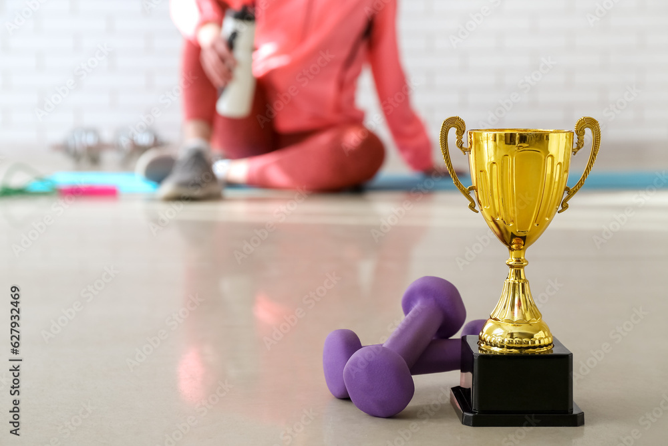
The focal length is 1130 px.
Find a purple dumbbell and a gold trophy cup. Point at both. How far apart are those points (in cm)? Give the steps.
Purple dumbbell: at (423, 366), depth ≈ 113.4 cm
Gold trophy cup: at (518, 212), depth ≈ 106.9 cm
Difference in the image plane ≈ 17.5 cm
Depth difference = 113.4 - 106.9 = 6.5 cm
Straight-line distance = √(difference in the image plane² + depth difference²) = √(17.5² + 6.5²) = 18.7 cm
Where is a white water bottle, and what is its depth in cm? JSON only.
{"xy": [244, 68], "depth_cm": 236.3}
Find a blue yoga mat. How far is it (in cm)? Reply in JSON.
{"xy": [381, 181], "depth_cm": 271.4}
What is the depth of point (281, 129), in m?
2.528
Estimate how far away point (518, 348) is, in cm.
107.4
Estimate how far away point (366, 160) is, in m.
2.438
